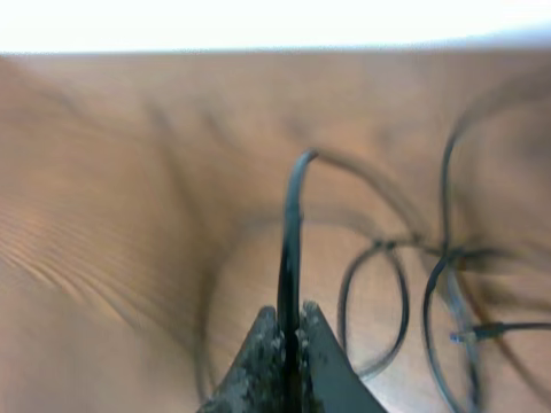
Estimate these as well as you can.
In this picture, how far from the camera is the spot at pixel column 363, row 302?

31.4 centimeters

How far from the camera would you say the spot at pixel column 117, row 46 is?

55.2 centimeters

how far apart the spot at pixel column 454, row 96 and the spot at pixel column 507, row 22

6.7 centimeters

What's the range from the camera to the spot at pixel column 61, row 250?

49.2 centimeters

depth of the spot at pixel column 454, row 96

32.5 centimeters

Does the spot at pixel column 507, row 22 or the spot at pixel column 278, row 391 sit farther from the camera?

the spot at pixel column 507, row 22

